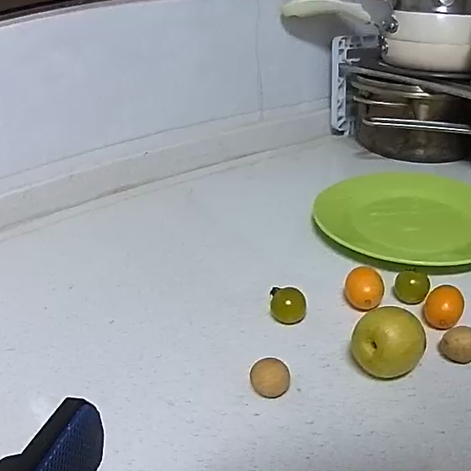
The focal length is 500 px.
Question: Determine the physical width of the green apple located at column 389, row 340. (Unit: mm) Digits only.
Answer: 49

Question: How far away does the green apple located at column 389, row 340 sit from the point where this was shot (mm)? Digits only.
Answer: 317

